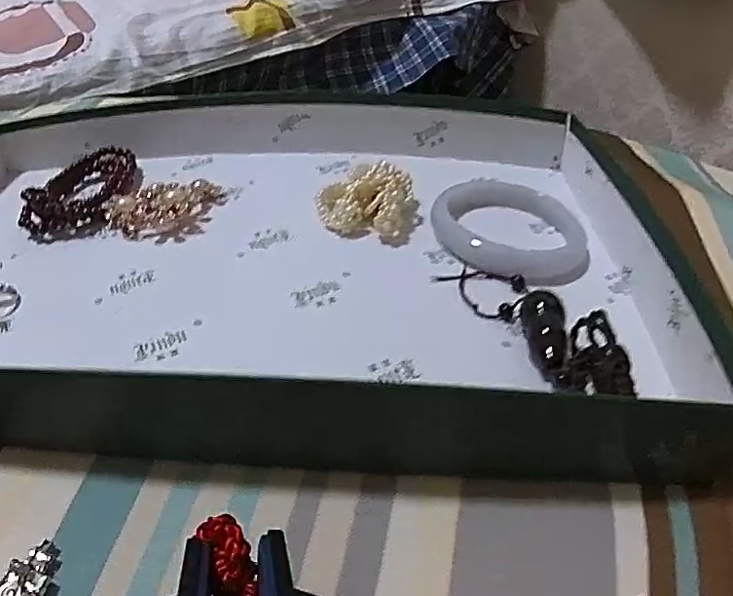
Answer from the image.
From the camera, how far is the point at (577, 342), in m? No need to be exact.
0.21 m from the camera.
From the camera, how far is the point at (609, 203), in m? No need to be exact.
0.26 m from the camera.
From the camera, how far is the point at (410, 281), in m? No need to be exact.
0.23 m from the camera.
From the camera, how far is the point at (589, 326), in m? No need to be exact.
0.20 m from the camera.
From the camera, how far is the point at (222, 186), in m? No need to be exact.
0.28 m from the camera.
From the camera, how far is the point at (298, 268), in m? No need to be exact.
0.23 m from the camera.
